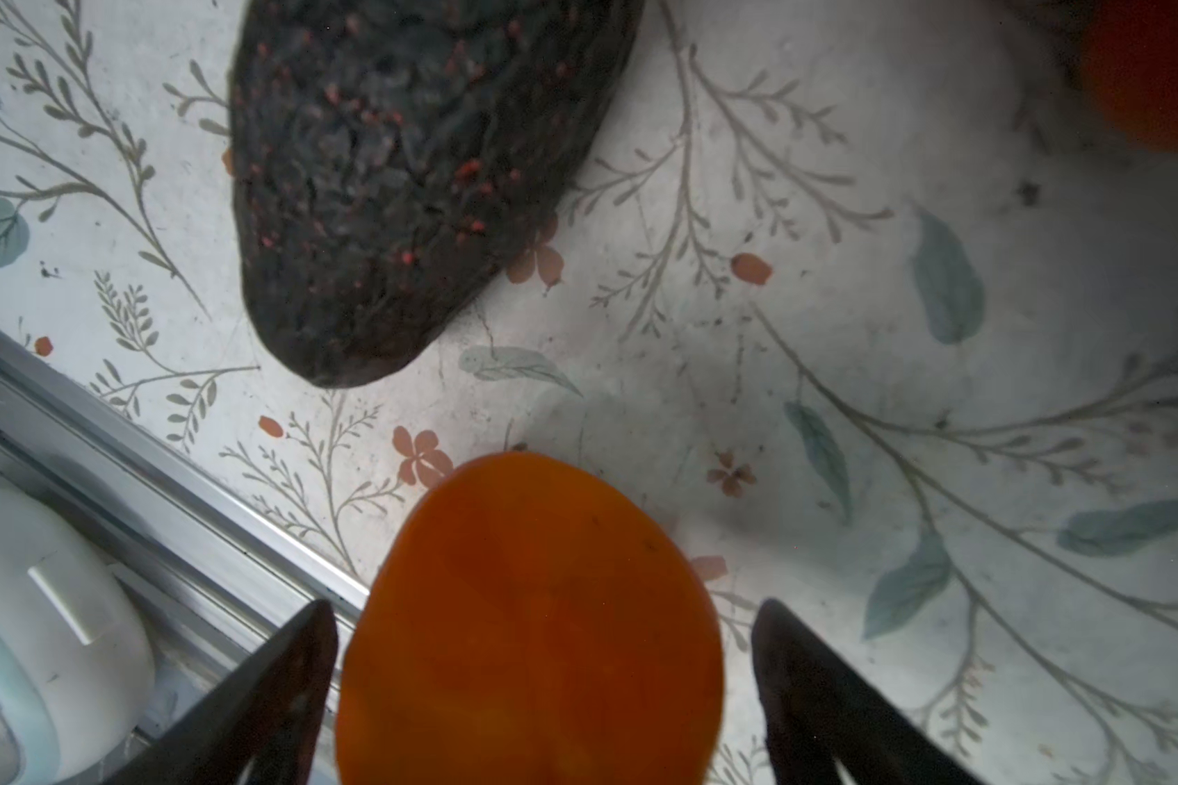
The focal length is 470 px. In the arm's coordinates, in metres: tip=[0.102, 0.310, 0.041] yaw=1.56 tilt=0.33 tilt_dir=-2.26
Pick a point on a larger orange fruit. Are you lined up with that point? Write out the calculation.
Larger orange fruit: at (461, 705)
Where the gripper would land: (573, 528)
Error right in the picture ≈ -0.004 m
Error up in the picture ≈ 0.012 m (measured in the arm's xy plane; from this camera angle, the point appears below the landing spot)
Picture right, in the arm's axes = (cos(yaw), sin(yaw)) = (cos(1.56), sin(1.56)) = (0.011, 1.000)
Picture up, in the arm's axes = (-sin(yaw), cos(yaw)) = (-1.000, 0.011)
Move = error right × picture right + error up × picture up = -0.004 × (0.011, 1.000) + 0.012 × (-1.000, 0.011) = (-0.012, -0.004) m
Goal = tip + move = (0.102, 0.310) + (-0.012, -0.004) = (0.090, 0.306) m
Distance to move = √((-0.012)² + (-0.004)²) = 0.013 m
Lined up (within 0.02 m)? 0.013 < 0.02, so yes
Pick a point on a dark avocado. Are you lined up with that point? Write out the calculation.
Dark avocado: at (424, 73)
Where the gripper would land: (573, 528)
Error right in the picture ≈ -0.010 m
Error up in the picture ≈ 0.089 m
Picture right, in the arm's axes = (cos(yaw), sin(yaw)) = (cos(1.56), sin(1.56)) = (0.011, 1.000)
Picture up, in the arm's axes = (-sin(yaw), cos(yaw)) = (-1.000, 0.011)
Move = error right × picture right + error up × picture up = -0.010 × (0.011, 1.000) + 0.089 × (-1.000, 0.011) = (-0.089, -0.009) m
Goal = tip + move = (0.102, 0.310) + (-0.089, -0.009) = (0.013, 0.301) m
Distance to move = √((-0.089)² + (-0.009)²) = 0.089 m
Lined up (within 0.02 m)? 0.089 ≥ 0.02, so no
